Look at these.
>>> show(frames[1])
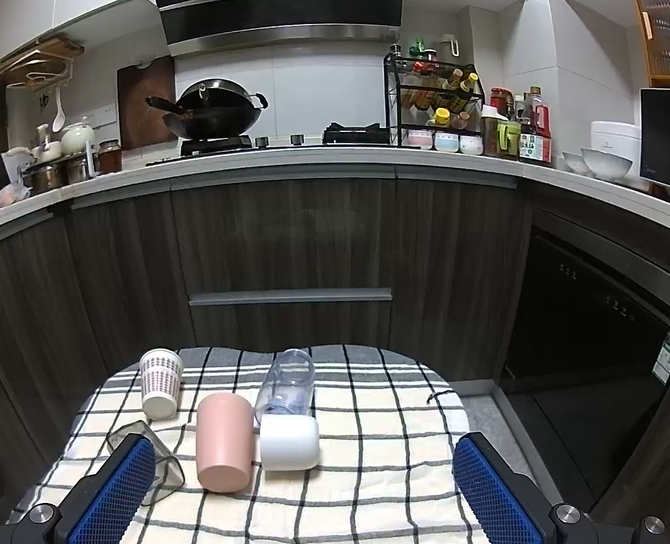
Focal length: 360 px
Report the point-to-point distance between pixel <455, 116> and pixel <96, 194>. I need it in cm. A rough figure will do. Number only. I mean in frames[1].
120
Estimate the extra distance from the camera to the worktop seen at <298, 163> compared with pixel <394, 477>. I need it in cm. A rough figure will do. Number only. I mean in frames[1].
51
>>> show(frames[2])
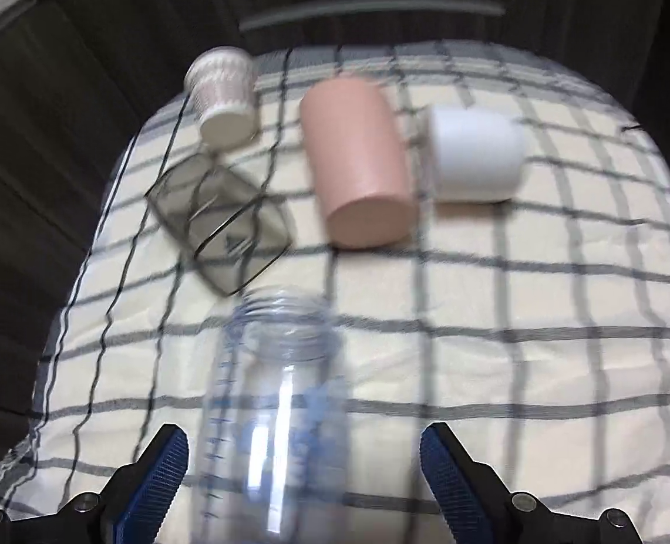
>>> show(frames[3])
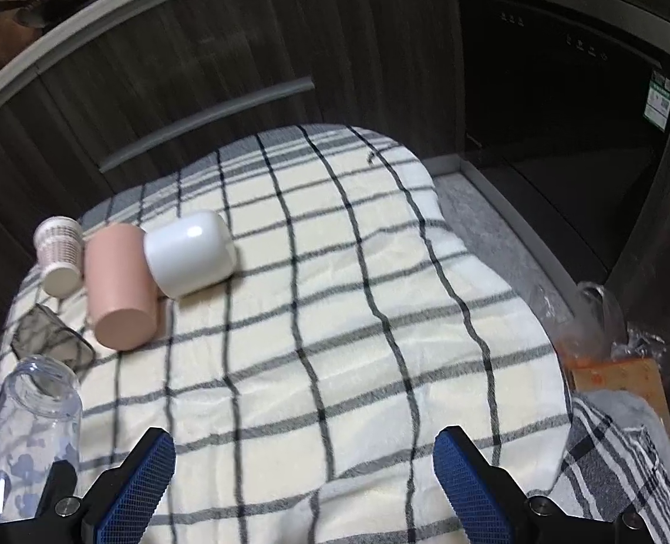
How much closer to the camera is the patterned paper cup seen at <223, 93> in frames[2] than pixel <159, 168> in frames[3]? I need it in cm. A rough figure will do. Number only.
57
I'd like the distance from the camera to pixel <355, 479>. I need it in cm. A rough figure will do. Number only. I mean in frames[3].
18
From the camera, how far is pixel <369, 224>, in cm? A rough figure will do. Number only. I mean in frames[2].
21
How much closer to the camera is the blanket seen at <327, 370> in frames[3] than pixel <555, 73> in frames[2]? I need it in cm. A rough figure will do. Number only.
9
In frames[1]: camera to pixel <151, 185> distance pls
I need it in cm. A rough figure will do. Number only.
88
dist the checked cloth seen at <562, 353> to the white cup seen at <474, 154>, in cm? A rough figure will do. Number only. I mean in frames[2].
13
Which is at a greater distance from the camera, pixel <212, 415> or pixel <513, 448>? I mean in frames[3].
pixel <212, 415>
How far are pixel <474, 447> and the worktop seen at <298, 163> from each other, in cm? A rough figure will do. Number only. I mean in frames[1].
85
